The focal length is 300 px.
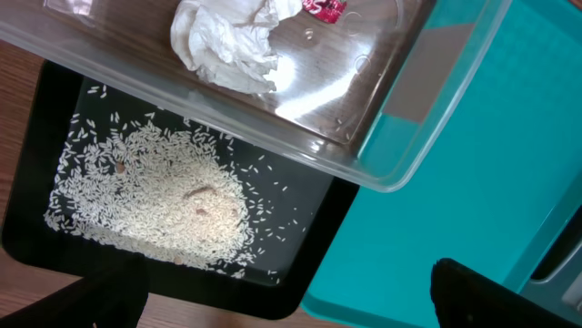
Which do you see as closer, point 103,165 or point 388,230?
point 103,165

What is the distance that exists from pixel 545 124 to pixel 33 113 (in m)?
0.518

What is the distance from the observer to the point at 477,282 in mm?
74

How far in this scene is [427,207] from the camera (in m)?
0.347

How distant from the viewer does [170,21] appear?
0.248 meters

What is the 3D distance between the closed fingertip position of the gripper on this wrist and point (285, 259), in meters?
0.250

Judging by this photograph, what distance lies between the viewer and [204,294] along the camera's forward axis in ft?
0.992

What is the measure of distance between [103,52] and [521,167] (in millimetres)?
455

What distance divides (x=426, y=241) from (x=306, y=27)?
0.926ft

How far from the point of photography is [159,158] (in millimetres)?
277

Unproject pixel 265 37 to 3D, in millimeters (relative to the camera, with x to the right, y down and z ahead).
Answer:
(-20, -95, 220)

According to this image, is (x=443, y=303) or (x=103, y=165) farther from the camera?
(x=103, y=165)

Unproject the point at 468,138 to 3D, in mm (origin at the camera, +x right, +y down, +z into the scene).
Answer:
(199, -29, 331)

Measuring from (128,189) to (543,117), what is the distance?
45.9 centimetres

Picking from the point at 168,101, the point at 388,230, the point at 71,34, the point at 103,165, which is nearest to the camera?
the point at 168,101

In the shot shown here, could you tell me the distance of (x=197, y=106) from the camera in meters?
0.193

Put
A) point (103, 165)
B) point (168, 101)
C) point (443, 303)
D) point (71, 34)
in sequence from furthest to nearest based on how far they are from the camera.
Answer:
1. point (103, 165)
2. point (71, 34)
3. point (168, 101)
4. point (443, 303)

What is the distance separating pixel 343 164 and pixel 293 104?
0.309 ft

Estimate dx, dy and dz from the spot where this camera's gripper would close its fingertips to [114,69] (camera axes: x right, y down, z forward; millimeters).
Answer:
(-107, -91, 81)

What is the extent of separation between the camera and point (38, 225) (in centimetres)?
27.2

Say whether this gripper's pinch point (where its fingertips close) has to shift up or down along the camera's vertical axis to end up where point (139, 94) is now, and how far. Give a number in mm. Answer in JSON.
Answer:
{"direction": "up", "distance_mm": 75}

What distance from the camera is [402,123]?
0.807ft

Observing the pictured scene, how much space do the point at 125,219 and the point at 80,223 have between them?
0.135 ft

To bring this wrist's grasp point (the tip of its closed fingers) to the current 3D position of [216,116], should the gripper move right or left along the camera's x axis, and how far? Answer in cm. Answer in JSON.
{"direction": "left", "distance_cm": 4.8}

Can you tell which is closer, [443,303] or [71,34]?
[443,303]

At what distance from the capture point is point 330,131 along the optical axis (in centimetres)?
29.9

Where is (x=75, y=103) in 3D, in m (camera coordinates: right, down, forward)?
(-0.186, -0.053, 0.252)
